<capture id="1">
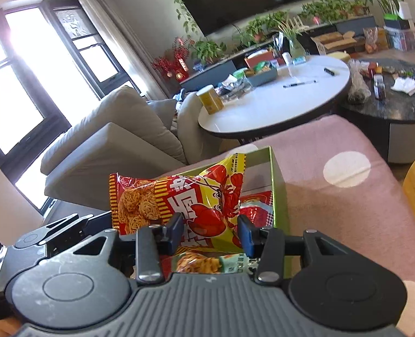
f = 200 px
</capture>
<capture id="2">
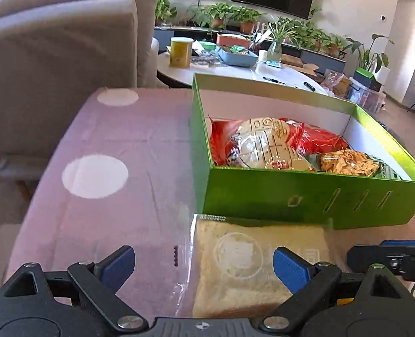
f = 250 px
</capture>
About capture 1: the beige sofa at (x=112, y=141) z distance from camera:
19.4 in
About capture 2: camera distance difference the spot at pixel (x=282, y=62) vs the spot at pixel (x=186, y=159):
76.9 in
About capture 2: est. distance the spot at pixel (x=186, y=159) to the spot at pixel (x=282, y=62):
92.5 in
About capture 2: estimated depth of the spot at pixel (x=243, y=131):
9.1 in
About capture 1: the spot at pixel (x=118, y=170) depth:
23.5 in
